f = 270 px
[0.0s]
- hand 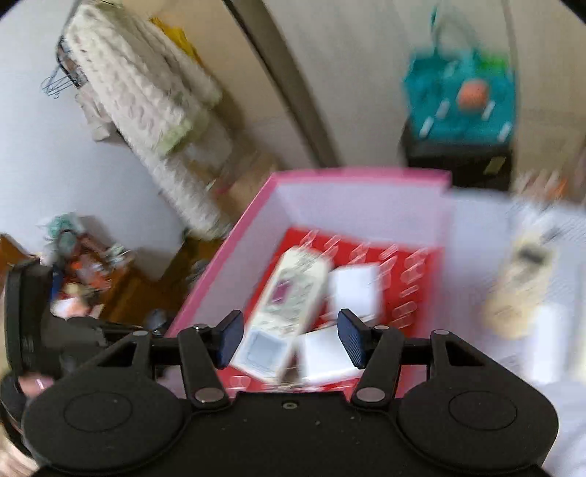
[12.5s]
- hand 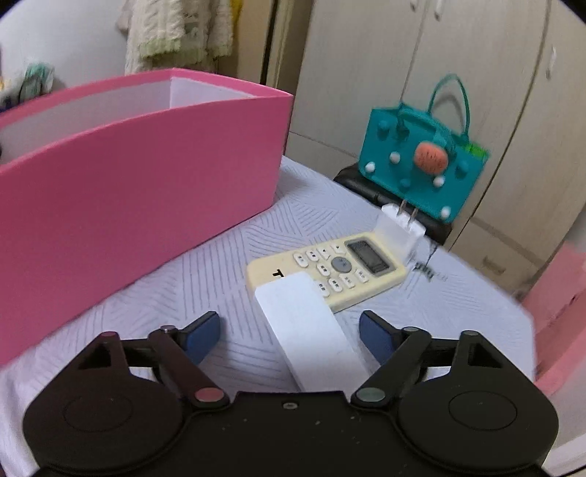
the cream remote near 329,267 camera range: 194 millimetres
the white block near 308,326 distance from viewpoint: 154 millimetres
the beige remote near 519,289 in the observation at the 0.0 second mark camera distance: 199 millimetres
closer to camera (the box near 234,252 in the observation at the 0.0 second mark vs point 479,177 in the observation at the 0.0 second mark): the box near 234,252 in the observation at the 0.0 second mark
